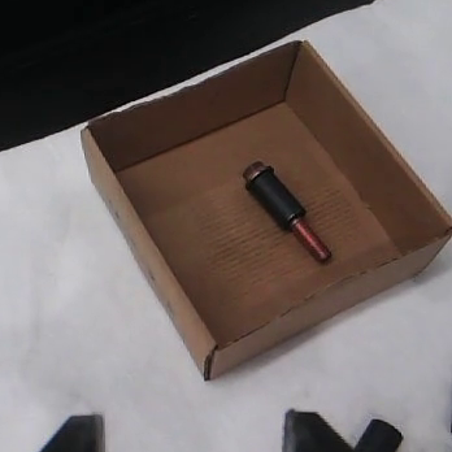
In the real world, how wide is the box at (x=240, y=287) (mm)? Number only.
152
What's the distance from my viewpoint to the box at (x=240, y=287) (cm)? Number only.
37.1
